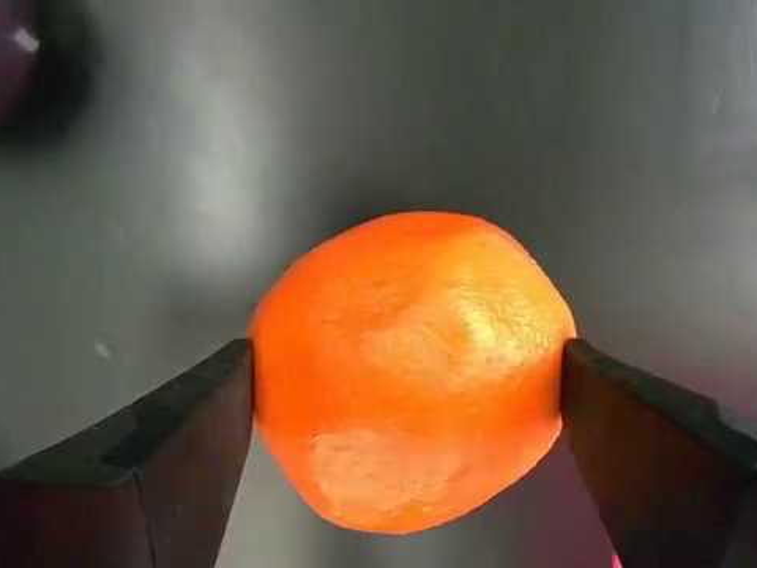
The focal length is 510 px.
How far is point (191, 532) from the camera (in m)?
0.074
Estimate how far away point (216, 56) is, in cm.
16.2
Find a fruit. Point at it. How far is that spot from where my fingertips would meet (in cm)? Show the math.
Where the fingertips would meet: pixel (420, 369), depth ≈ 10.9 cm
Fruit: pixel (412, 328), depth ≈ 9.3 cm
Ahead = object depth − fingertip depth = 9.3 − 10.9 = -1.6 cm
Right of the fingertips ≈ -0.3 cm
Down from the fingertips ≈ -1.0 cm
Total distance = √(ahead² + right² + down²) = √((-1.6)² + (-0.3)² + (-1.0)²) = 1.9 cm
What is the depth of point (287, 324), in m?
0.099
